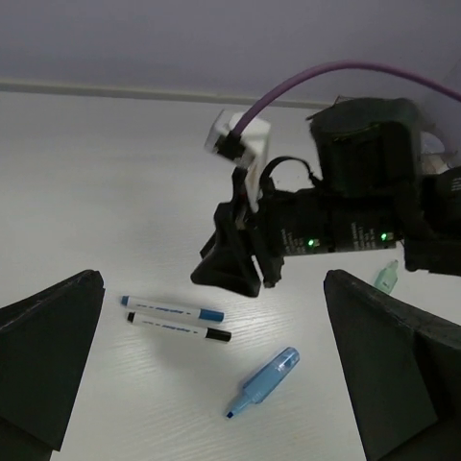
Query: Forward distance along the gripper's pointing direction, fingertips to the blue-capped pen at pixel (x=257, y=388)? (in m)
Result: 0.048
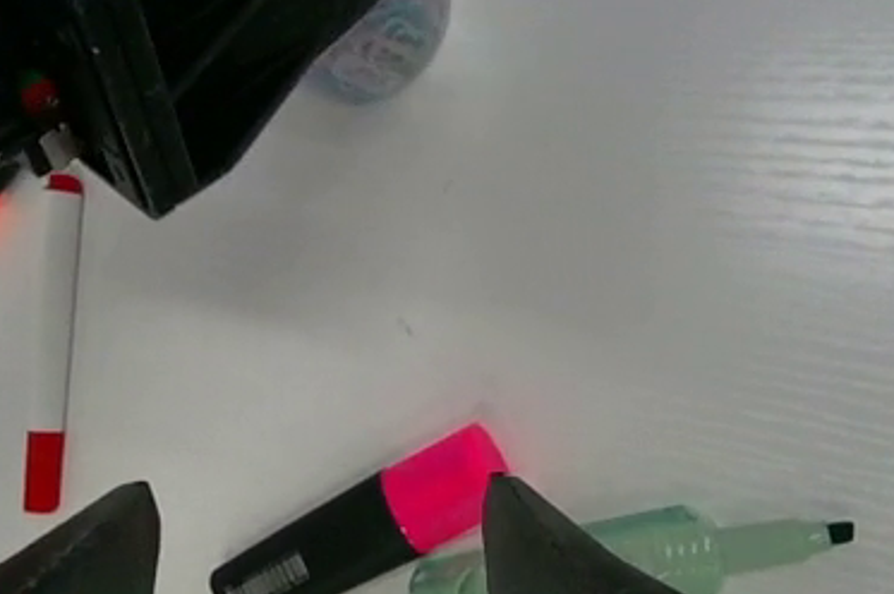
Query: Forward distance along the gripper's pointing direction, fingertips to the red cap at pixel (x=435, y=489)? (in m)
Result: 0.063
